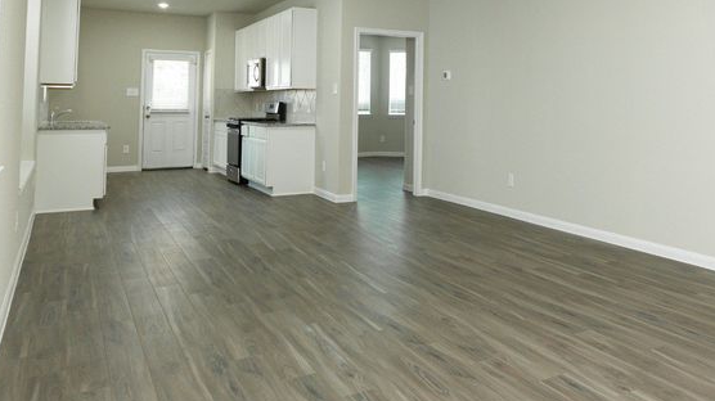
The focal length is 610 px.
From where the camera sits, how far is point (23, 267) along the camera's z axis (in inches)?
184

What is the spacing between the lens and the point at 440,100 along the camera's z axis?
23.9 ft

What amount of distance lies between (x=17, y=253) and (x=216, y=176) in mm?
5683

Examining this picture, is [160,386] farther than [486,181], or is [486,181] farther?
[486,181]

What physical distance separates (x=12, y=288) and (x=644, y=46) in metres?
4.50

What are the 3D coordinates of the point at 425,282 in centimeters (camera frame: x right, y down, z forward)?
(46, 52, 396)

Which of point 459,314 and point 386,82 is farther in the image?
point 386,82

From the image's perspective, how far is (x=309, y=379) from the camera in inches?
104

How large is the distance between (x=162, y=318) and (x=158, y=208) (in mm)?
3833

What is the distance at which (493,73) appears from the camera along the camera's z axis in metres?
6.27

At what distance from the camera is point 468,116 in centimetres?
673

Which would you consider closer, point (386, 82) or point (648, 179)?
point (648, 179)

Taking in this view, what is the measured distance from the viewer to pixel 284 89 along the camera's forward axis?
334 inches

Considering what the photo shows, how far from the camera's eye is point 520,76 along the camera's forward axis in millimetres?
5860

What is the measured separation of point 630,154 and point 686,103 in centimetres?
66

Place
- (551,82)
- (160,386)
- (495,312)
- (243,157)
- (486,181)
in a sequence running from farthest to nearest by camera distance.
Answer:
(243,157), (486,181), (551,82), (495,312), (160,386)

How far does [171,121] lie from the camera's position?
11233mm

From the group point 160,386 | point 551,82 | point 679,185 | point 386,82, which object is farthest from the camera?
point 386,82

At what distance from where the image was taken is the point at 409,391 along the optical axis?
2456 mm

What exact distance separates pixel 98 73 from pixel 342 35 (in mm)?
5240

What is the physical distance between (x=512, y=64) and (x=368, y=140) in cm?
737

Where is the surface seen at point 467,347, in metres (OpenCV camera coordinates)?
(0.53, 0.68, 2.84)

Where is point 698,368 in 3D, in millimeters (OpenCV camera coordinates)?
(1465, 730, 2428)
